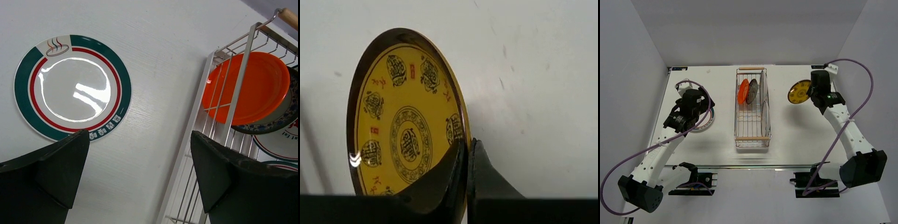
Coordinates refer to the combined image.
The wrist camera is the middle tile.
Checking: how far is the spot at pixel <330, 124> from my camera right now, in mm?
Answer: It's about 418 mm away.
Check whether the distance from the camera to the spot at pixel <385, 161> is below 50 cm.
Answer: yes
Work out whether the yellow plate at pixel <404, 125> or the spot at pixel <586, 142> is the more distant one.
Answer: The more distant is the spot at pixel <586, 142>.
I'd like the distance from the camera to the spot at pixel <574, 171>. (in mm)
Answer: 345 mm or so.
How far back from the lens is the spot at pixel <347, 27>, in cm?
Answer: About 43.5 cm from the camera.
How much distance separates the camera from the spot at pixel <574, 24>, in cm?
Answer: The depth is 37.2 cm.
